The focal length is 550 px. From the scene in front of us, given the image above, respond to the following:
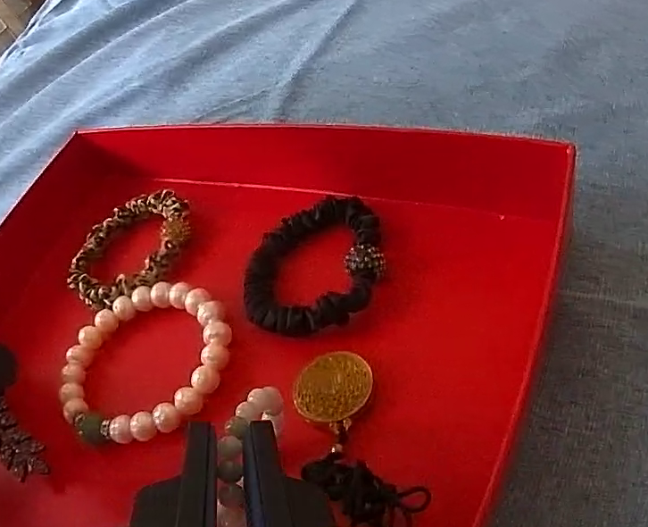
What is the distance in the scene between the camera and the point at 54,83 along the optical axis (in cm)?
38.1

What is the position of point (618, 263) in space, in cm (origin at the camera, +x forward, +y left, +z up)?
(16.3, -9.9, 0.1)

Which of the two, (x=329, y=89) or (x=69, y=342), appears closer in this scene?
(x=69, y=342)

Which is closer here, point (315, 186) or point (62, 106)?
point (315, 186)

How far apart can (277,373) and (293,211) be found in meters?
0.071

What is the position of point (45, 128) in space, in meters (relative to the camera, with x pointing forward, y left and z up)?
(0.352, 0.198, 0.102)

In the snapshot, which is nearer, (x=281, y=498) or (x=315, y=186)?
(x=281, y=498)

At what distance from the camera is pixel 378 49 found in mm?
280

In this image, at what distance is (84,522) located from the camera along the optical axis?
6.07 inches

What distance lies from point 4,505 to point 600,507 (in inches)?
7.86

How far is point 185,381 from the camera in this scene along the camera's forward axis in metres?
0.179

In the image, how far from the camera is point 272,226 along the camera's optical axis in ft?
0.700

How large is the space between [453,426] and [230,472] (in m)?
0.066

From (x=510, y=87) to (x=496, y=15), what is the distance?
0.069m

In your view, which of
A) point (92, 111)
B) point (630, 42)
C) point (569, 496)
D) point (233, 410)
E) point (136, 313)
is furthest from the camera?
point (92, 111)

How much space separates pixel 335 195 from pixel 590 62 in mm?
144

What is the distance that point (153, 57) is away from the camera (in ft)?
1.165

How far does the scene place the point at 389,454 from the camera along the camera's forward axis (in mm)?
145

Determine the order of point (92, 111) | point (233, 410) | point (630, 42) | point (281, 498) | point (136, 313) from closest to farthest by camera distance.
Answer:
point (281, 498) < point (233, 410) < point (136, 313) < point (630, 42) < point (92, 111)

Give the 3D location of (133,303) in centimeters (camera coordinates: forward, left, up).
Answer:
(20.2, 7.3, -1.5)

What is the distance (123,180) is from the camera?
26.7cm

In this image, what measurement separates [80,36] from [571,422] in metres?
0.463

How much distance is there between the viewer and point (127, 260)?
226mm
